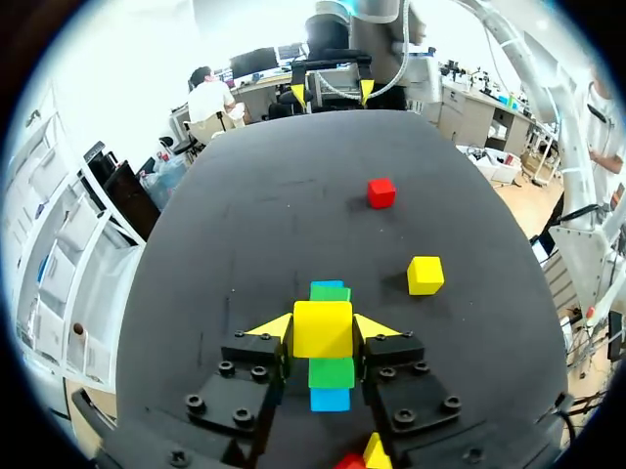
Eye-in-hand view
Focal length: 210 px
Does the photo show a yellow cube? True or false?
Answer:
True.
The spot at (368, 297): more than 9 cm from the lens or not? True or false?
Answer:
True.
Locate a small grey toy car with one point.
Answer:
Small grey toy car not found.
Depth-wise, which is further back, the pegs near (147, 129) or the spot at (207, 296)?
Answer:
No pegs in view.
